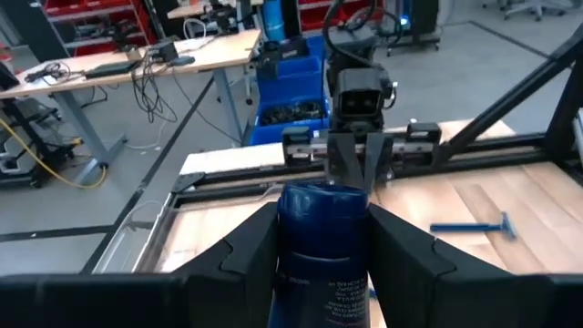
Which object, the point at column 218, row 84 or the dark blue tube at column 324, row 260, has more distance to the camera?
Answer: The point at column 218, row 84
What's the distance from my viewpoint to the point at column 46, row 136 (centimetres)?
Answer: 249.8 centimetres
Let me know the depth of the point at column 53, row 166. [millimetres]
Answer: 2373 millimetres
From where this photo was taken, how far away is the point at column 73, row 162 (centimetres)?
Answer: 249.7 centimetres
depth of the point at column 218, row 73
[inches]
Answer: 80.9 inches
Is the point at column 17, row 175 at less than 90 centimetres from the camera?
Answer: Nope
